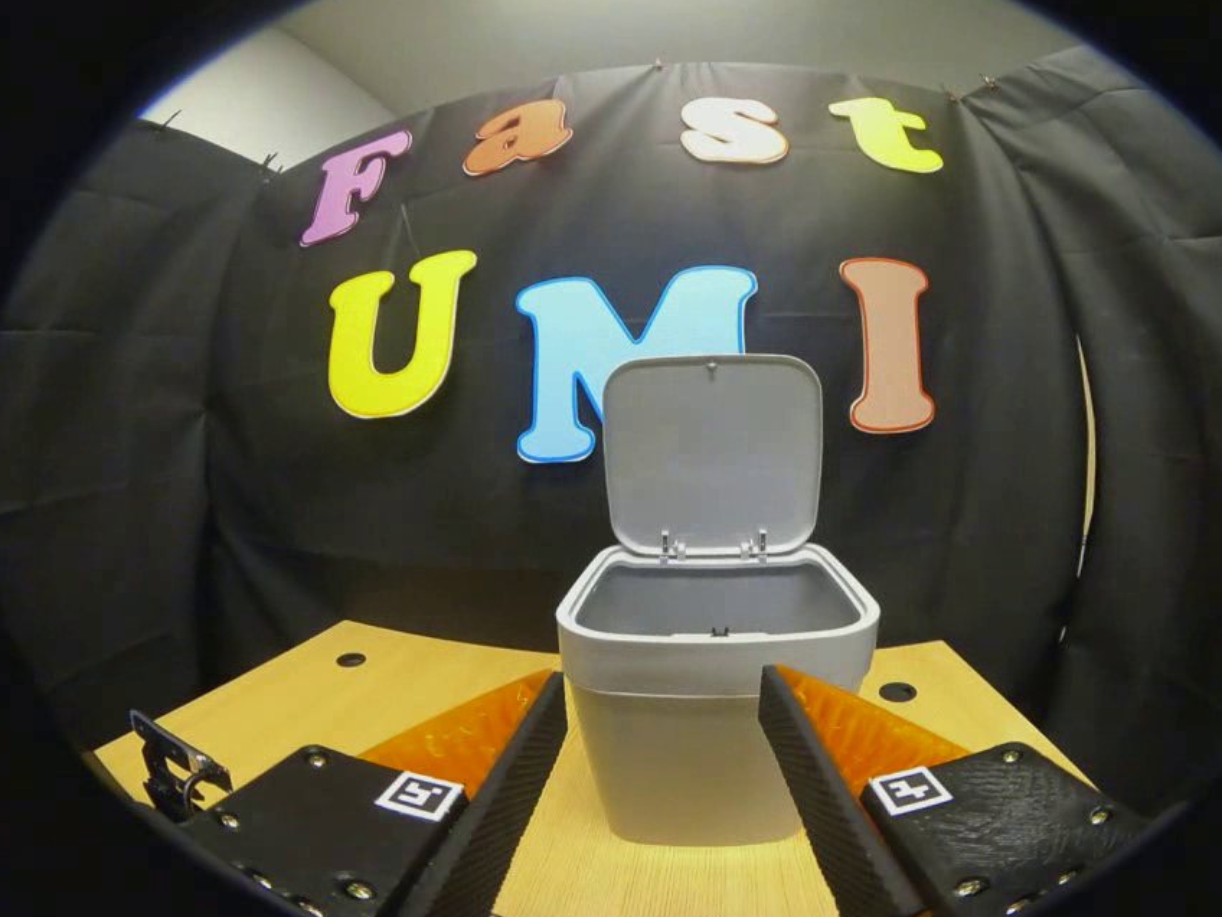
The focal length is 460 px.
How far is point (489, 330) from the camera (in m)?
0.59
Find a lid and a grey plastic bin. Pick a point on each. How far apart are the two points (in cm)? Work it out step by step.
Lid: at (709, 413), depth ≈ 37.9 cm
Grey plastic bin: at (709, 600), depth ≈ 41.7 cm
Gap across the image ≈ 19.2 cm
Depth gap = 41.7 − 37.9 = 3.8 cm
Distance = √(gap across the image² + depth gap²) = √(19.2² + 3.8²) = 19.6 cm
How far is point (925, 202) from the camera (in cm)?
52.7
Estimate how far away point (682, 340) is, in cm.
56.6
